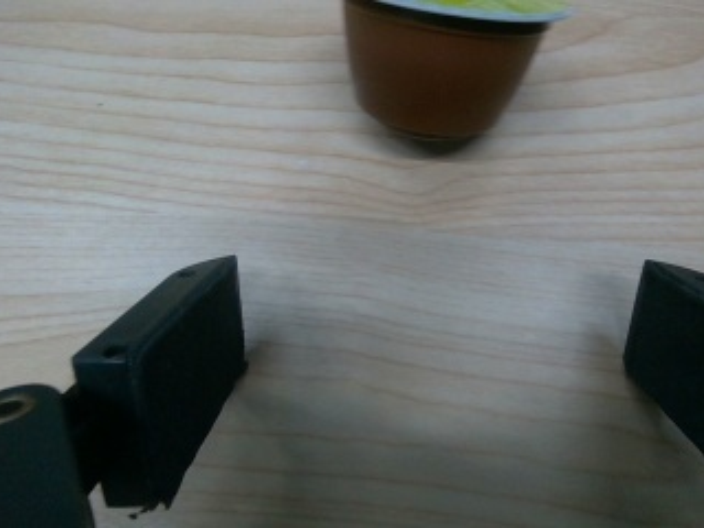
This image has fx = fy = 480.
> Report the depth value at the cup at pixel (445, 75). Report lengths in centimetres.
About 10.1 cm
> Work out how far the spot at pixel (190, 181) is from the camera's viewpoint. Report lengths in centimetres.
About 12.7 cm
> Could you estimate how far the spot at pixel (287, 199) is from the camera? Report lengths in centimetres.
About 12.2 cm
